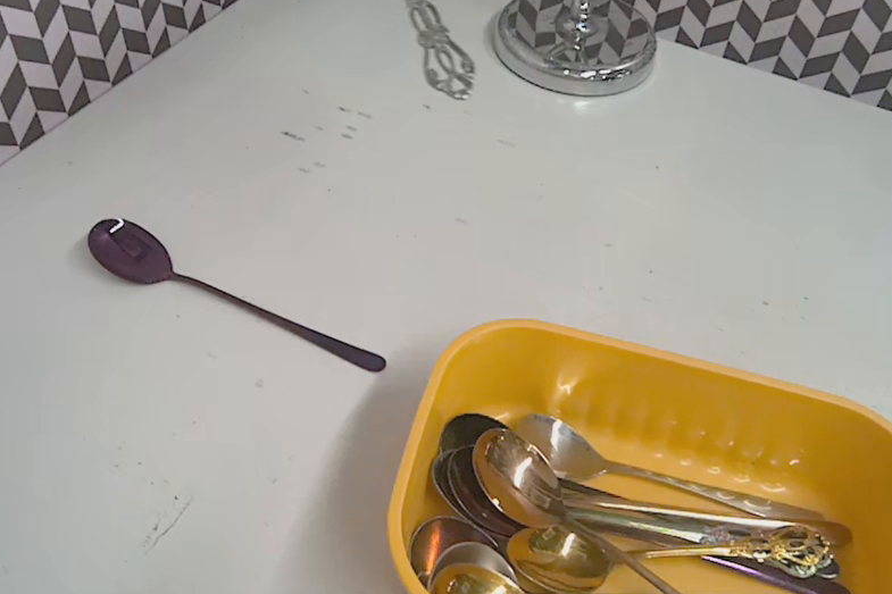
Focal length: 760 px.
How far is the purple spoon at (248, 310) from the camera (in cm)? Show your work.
Real size ≈ 20.7 cm
Endpoints: (90, 231), (369, 371)
Apparent size = √((369 - 90)² + (371 - 231)²) = 312 px
Depth = focal length · real size / apparent size = 760 · 20.7 / 312 = 50.4 cm
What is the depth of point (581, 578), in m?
0.37
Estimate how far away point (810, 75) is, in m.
0.73
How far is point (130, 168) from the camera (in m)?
0.58
